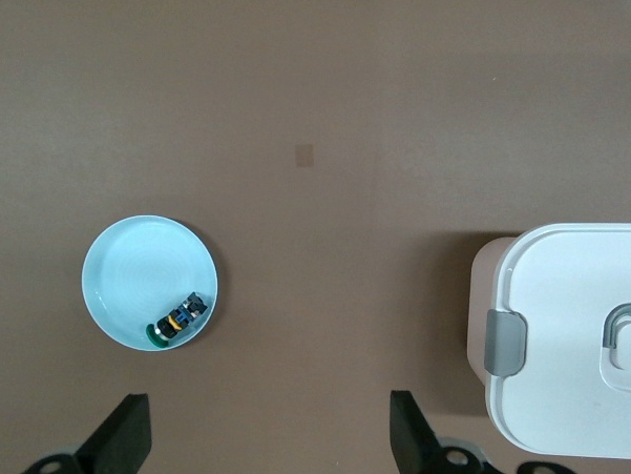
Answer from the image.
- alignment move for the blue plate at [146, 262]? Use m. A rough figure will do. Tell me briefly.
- Approximately 0.20 m to the left and 0.00 m up.
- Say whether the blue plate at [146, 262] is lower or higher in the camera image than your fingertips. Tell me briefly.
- The blue plate at [146, 262] is higher in the camera image.
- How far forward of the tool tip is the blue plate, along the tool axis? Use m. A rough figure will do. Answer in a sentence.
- It's 0.40 m.
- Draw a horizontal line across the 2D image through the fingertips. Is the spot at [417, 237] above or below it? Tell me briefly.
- The spot at [417, 237] appears above the fingertips in the 2D image.
